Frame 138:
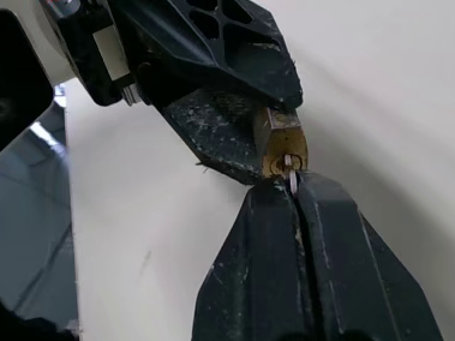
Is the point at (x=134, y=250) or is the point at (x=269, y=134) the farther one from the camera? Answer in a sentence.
My answer is the point at (x=134, y=250).
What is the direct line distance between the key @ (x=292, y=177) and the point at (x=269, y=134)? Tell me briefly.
Close to 0.6 inches.
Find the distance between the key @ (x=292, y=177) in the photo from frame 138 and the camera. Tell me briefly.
Close to 3.5 inches.
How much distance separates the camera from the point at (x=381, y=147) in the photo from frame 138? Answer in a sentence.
I'd estimate 8.3 inches.
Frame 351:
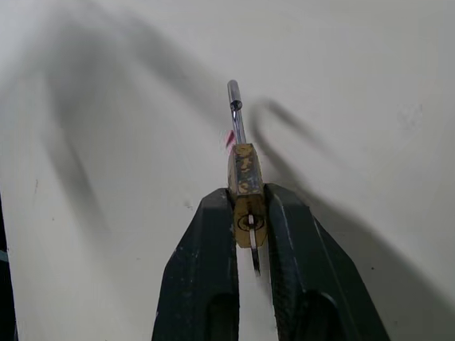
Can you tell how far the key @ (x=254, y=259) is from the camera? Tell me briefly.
3.8 inches, roughly.
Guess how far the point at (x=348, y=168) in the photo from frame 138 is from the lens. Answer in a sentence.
The depth is 8.3 inches.
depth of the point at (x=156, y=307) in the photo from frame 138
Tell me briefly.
8.7 inches, roughly.
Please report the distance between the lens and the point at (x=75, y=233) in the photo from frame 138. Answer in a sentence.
That's 11.2 inches.
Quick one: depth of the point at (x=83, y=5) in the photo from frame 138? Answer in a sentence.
The camera is 5.3 inches from the point at (x=83, y=5) in the photo from frame 138.
